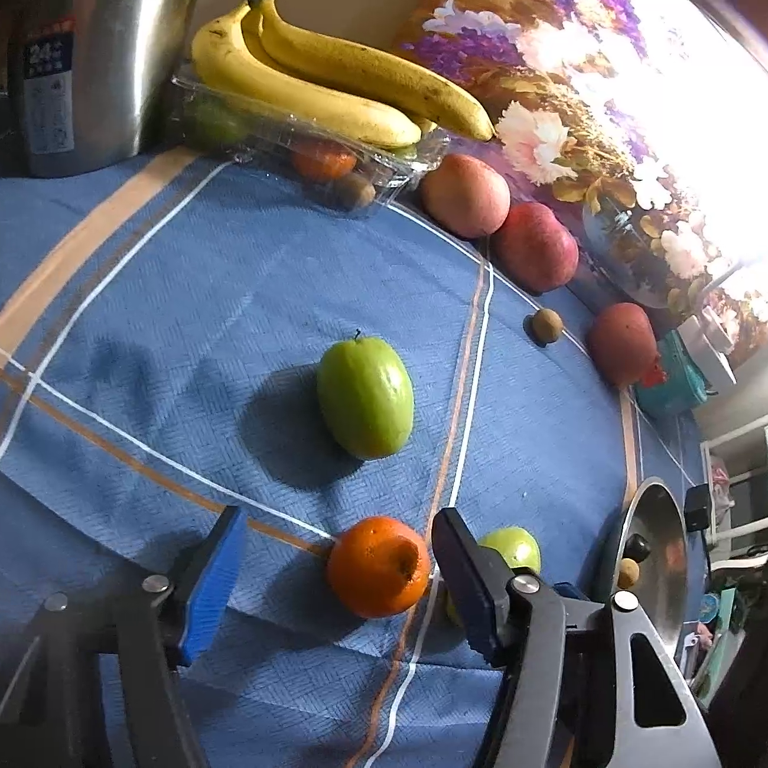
Is the measured width of the green fruit @ (366, 396) above 2 centimeters?
1. No
2. Yes
2
where is the green fruit @ (366, 396) relative to the tangerine @ (379, 563) in camera left/right, up/down, forward/back terms?
1. left 0.4 centimeters, up 5.8 centimeters, forward 1.7 centimeters
2. left 0.4 centimeters, down 5.8 centimeters, forward 1.7 centimeters
1
